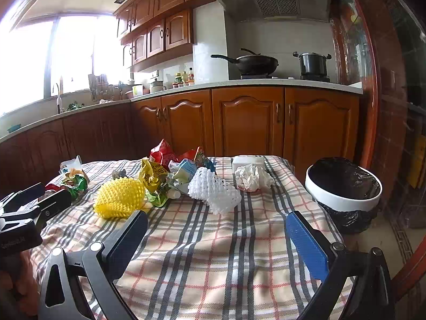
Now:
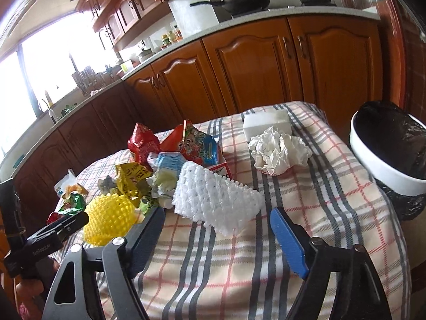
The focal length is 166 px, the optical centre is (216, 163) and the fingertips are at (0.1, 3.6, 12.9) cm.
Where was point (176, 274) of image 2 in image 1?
[176, 236]
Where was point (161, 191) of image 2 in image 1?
[177, 183]
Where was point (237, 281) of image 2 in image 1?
[222, 236]
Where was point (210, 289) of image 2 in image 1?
[203, 241]
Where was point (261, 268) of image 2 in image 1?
[237, 232]
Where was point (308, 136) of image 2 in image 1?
[275, 176]
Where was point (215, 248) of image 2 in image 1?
[206, 223]
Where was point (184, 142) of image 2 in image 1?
[195, 160]
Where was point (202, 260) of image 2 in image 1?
[197, 229]
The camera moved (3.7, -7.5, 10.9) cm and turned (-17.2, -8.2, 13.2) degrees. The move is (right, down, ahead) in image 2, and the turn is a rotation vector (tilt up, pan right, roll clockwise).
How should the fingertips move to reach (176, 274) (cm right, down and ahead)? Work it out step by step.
Same point in image 1: (176, 236)
Lens distortion: too large to triangulate
Estimated depth ≈ 14.4 cm
Right of the camera ≈ -4.3 cm
Down from the camera ≈ 11.9 cm
From the fingertips = (right, down, depth) − fingertips = (-4.3, 11.9, 14.4) − (0.1, 3.6, 12.9) = (-4.4, 8.3, 1.5) cm
Between the fingers? no
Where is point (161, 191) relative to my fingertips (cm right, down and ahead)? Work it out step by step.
Same point in image 1: (177, 183)
Lens distortion: small
Corrected for the turn = (177, 183) rotated by (17.2, 8.2, -13.2) degrees = (201, 139)
Disparity in y = 139 − 191 = -52 px
Pixels from centre = 139 − 163 = -24 px
Depth = (focal length × move down − pixels from centre × move ahead) ÷ disparity = (166 × (-7.5) − (-24) × 10.9) ÷ (-52) = (-1245 − (-261.6)) ÷ (-52) = -983.4 ÷ (-52) = 18.9 cm
Right of the camera ≈ -6.5 cm
Down from the camera ≈ 3.4 cm
From the fingertips = (right, down, depth) − fingertips = (-6.5, 3.4, 18.9) − (0.1, 3.6, 12.9) = (-6.6, -0.2, 6.0) cm
Between the fingers? no
